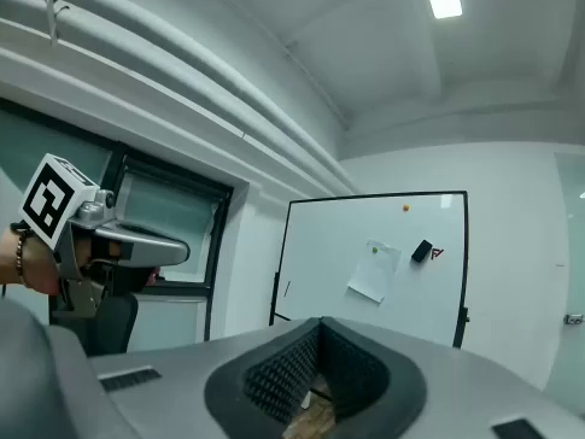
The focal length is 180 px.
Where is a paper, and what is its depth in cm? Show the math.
Location: (378, 264)
Endpoints: (365, 296), (386, 246)
Apparent span = √((386 - 365)² + (296 - 246)²) = 54 px
True span ≈ 30.3 cm
Depth = focal length × true span / apparent span = 180 × 30.3 / 54 = 101.0 cm
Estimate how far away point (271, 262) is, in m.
1.493
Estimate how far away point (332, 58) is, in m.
1.537
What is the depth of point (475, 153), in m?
1.351
